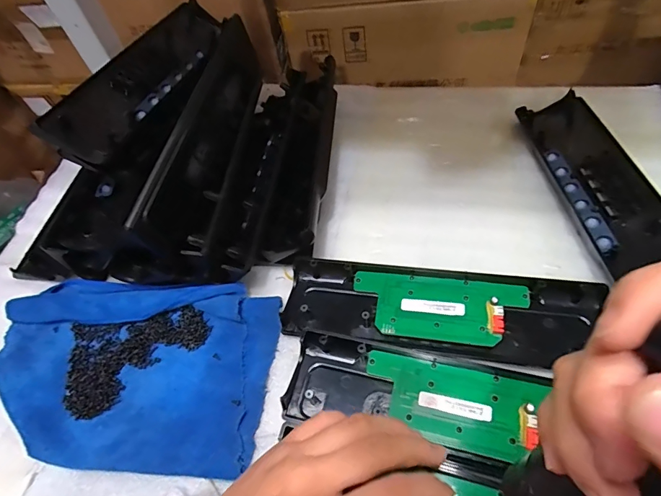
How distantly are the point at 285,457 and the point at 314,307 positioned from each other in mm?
144

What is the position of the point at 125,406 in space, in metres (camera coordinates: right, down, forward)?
(-0.162, 0.125, 0.324)

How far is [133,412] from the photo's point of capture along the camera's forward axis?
321 mm

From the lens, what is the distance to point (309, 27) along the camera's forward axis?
3.065ft

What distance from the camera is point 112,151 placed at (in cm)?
33.1

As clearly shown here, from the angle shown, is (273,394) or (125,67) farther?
(125,67)

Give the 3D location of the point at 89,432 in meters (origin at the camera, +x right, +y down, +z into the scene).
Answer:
(-0.185, 0.142, 0.315)

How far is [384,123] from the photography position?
0.488m

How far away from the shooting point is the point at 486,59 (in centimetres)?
100.6

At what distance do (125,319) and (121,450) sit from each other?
10.7 cm

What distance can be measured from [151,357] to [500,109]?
436mm

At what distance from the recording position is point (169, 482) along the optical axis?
290 millimetres

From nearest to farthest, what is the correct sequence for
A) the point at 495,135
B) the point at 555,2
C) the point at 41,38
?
the point at 495,135 → the point at 555,2 → the point at 41,38

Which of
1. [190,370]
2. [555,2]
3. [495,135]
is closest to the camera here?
[190,370]

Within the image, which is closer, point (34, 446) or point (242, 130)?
point (34, 446)

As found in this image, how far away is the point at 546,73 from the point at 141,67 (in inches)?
36.78

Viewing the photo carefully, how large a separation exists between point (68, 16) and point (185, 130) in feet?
0.918

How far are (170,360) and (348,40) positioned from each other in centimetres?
85.9

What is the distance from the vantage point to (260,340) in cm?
34.1

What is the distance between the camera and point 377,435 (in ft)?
0.749

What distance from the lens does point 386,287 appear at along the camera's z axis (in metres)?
0.346

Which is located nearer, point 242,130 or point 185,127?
point 185,127

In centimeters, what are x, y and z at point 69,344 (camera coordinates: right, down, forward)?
(-22.8, 8.5, 36.0)
